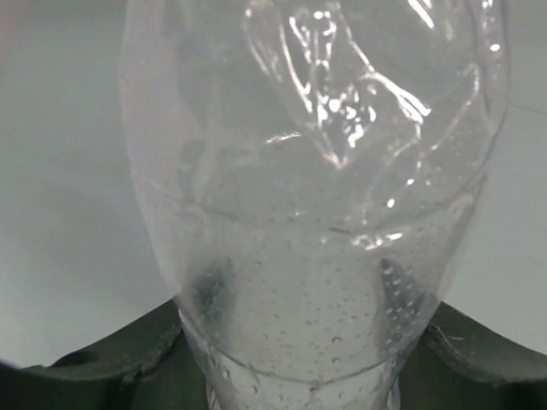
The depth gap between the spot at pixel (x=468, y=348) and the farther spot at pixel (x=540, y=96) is 22.3 cm.
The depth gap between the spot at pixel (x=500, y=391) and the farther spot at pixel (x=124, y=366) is 2.5 cm.
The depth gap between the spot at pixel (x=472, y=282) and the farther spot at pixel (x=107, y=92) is 19.3 cm.
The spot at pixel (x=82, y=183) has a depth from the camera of 45.8 cm.
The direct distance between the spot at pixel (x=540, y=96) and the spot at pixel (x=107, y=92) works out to 39.2 cm.
